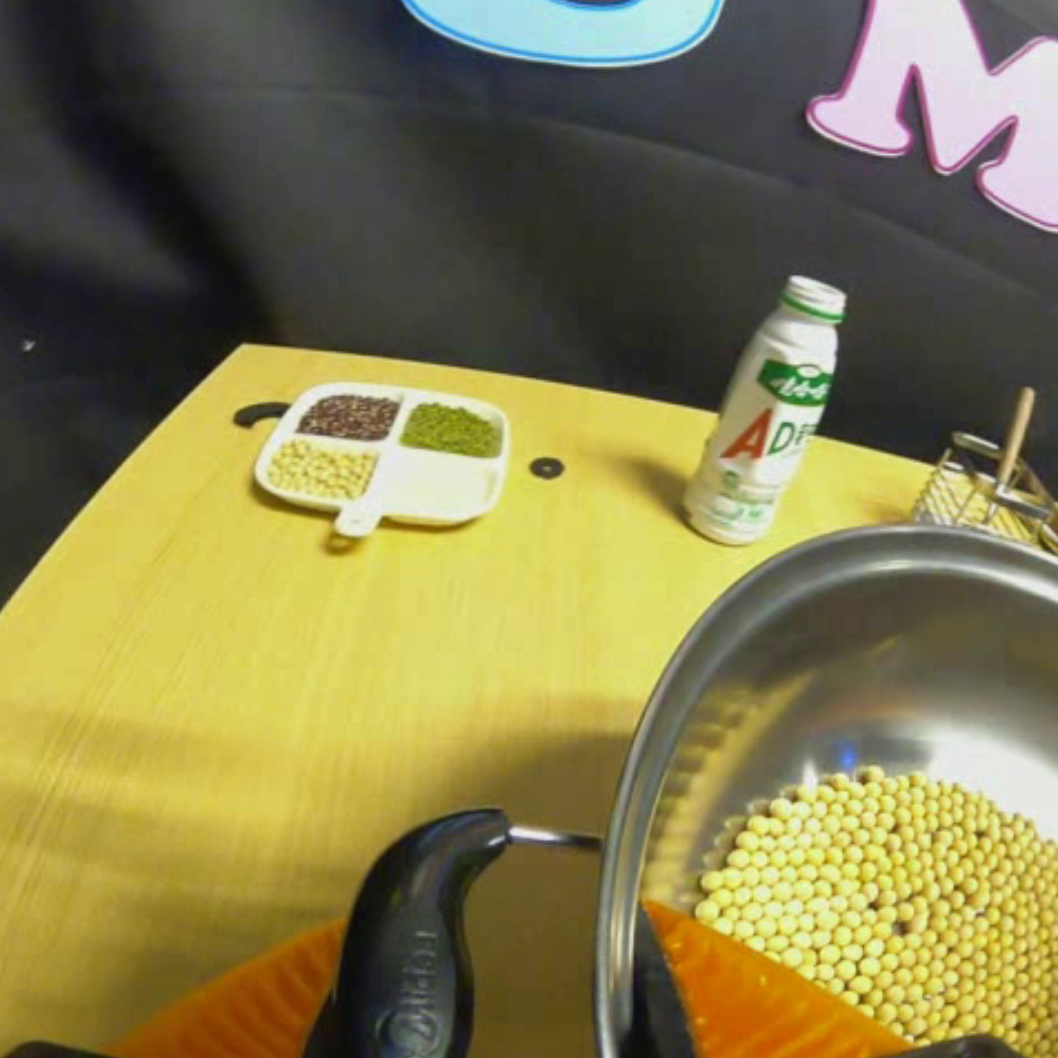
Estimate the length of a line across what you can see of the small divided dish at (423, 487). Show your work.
Real span: about 16.4 cm
Edge pixels: (262, 453), (505, 470)
Span in pixels = sqrt((505 - 262)^2 + (470 - 453)^2) = 244 px
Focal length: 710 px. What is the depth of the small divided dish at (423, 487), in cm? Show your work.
Distance from the camera = focal length * real span / span in pixels = 710 * 16.4 / 244 = 47.7 cm
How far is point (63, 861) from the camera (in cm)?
22.6
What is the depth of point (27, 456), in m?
0.614
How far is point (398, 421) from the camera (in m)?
0.494
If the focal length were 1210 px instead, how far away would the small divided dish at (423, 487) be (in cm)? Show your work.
Distance from the camera = focal length * real span / span in pixels = 1210 * 16.4 / 244 = 81.3 cm
